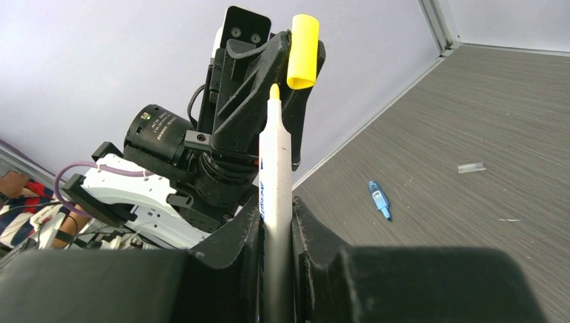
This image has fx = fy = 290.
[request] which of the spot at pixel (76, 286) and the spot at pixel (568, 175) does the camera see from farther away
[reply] The spot at pixel (568, 175)
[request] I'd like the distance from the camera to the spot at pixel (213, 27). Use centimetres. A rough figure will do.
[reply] Around 68 cm
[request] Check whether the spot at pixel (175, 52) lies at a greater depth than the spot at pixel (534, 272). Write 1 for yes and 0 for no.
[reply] 1
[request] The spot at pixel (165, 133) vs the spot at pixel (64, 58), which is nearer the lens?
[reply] The spot at pixel (165, 133)
